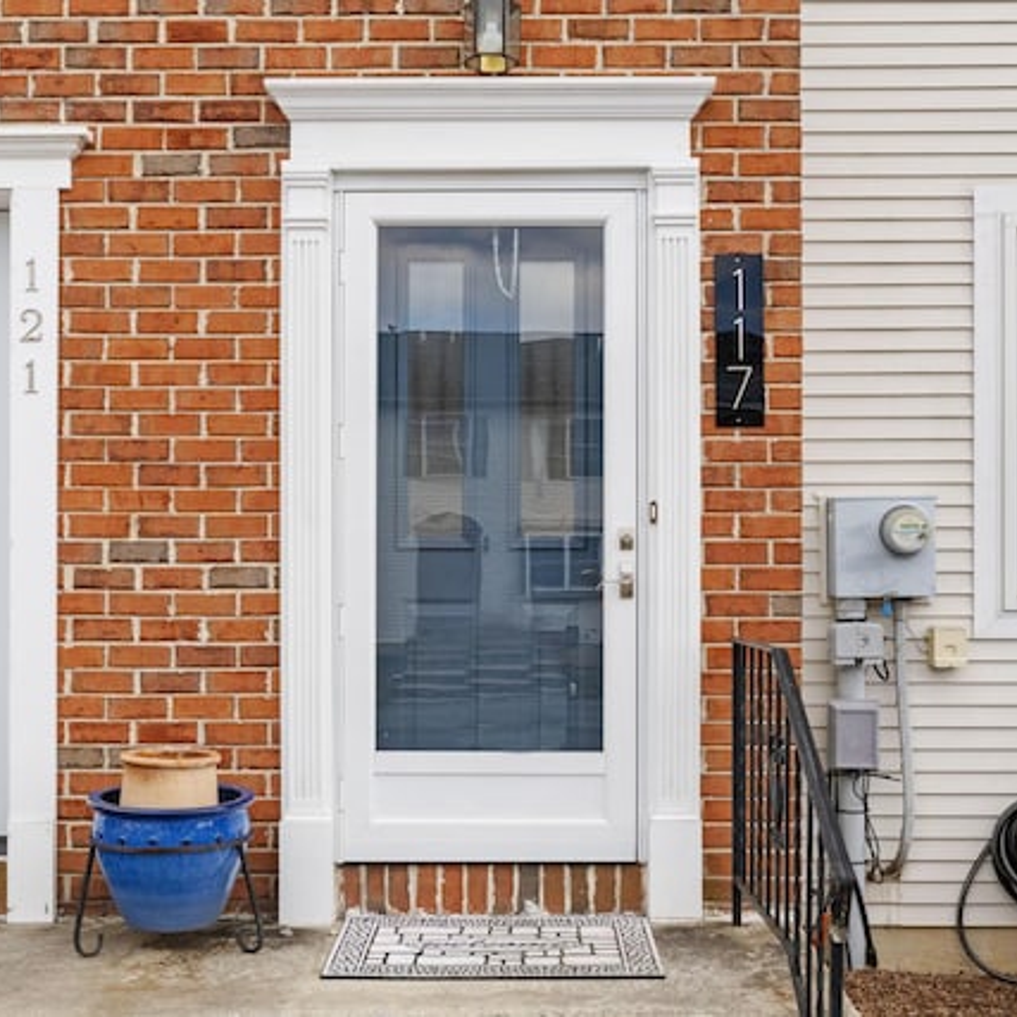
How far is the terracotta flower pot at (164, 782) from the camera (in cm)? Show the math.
Edge pixels: (120, 778), (218, 778)
Physical size: about 26.9 cm
Apparent size = 218 - 120 = 98 px
Focal length: about 1650 px
Distance = focal length * physical size / apparent size = 1650 * 26.9 / 98 = 452.9 cm
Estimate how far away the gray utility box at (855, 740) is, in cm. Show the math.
Edge pixels: (852, 700), (852, 771)
Physical size: about 22.1 cm
Apparent size = 771 - 700 = 71 px
Distance = focal length * physical size / apparent size = 1650 * 22.1 / 71 = 513.6 cm
